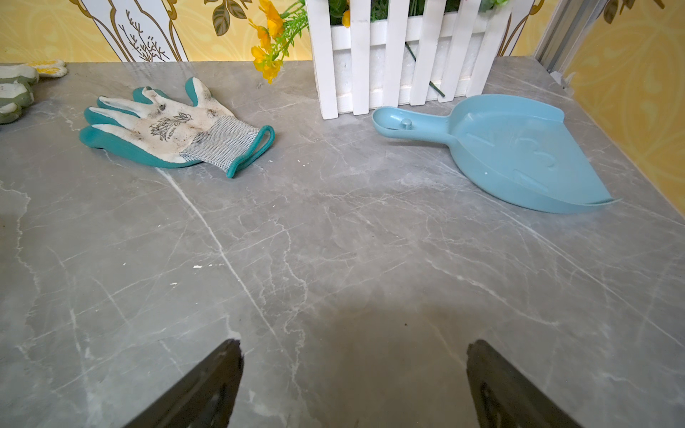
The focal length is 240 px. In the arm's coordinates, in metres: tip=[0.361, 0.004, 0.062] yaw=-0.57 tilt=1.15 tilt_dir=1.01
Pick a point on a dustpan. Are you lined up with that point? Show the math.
Dustpan: at (514, 149)
Going straight down, the gripper lands at: (352, 376)
Offset right in the picture ≈ 0.160 m
Offset up in the picture ≈ 0.176 m
Picture right, in the arm's axes = (cos(yaw), sin(yaw)) = (cos(-0.57), sin(-0.57)) = (0.842, -0.540)
Picture up, in the arm's axes = (-sin(yaw), cos(yaw)) = (0.540, 0.842)
Move = offset right · picture right + offset up · picture up = 0.160 · (0.842, -0.540) + 0.176 · (0.540, 0.842) = (0.230, 0.062) m
Goal = tip + move = (0.361, 0.004) + (0.230, 0.062) = (0.591, 0.066) m
Length of the move = √(0.230² + 0.062²) = 0.238 m
Lined up (within 0.02 m)? 0.238 ≥ 0.02, so no
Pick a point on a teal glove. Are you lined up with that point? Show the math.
Teal glove: at (155, 131)
Going straight down, the gripper lands at: (352, 376)
Offset right in the picture ≈ -0.213 m
Offset up in the picture ≈ 0.208 m
Picture right, in the arm's axes = (cos(yaw), sin(yaw)) = (cos(-0.57), sin(-0.57)) = (0.842, -0.540)
Picture up, in the arm's axes = (-sin(yaw), cos(yaw)) = (0.540, 0.842)
Move = offset right · picture right + offset up · picture up = -0.213 · (0.842, -0.540) + 0.208 · (0.540, 0.842) = (-0.067, 0.290) m
Goal = tip + move = (0.361, 0.004) + (-0.067, 0.290) = (0.294, 0.294) m
Length of the move = √((-0.067)² + 0.290²) = 0.298 m
Lined up (within 0.02 m)? 0.298 ≥ 0.02, so no
